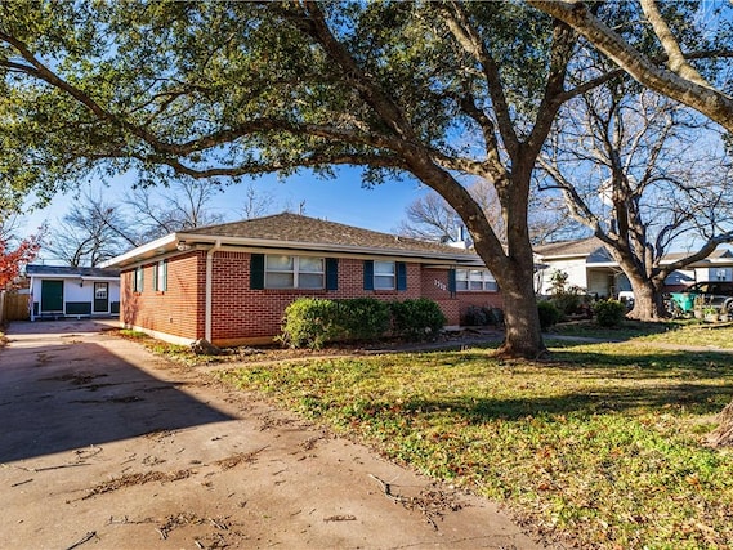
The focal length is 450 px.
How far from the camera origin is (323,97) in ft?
29.7

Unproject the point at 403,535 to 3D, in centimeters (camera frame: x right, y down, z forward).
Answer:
(24, 168, 290)

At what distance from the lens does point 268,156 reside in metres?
10.5

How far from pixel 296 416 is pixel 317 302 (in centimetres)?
591

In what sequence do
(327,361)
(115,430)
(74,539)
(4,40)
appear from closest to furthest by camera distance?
(74,539)
(115,430)
(4,40)
(327,361)

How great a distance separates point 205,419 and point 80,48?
6456mm

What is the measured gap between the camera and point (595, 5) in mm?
8706

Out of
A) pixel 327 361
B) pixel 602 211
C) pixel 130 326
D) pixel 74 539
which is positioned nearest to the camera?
pixel 74 539

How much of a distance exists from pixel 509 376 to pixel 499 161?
4.69m

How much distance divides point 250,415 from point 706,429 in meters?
5.16

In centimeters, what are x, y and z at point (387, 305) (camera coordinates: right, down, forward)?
(59, 88, 1277)

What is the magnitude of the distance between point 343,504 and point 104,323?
22.4 metres

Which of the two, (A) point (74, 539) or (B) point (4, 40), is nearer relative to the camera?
(A) point (74, 539)

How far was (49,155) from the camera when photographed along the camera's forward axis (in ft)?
25.8

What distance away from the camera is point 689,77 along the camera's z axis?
463cm

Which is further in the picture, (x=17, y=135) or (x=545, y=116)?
(x=545, y=116)

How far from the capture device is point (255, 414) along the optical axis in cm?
579

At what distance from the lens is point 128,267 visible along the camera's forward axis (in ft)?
63.5

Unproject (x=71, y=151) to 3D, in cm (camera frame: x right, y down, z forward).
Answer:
(-513, -215, 788)

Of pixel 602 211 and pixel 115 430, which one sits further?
pixel 602 211

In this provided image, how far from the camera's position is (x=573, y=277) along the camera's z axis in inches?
1189

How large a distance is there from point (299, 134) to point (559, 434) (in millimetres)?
6654

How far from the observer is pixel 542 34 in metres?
9.07
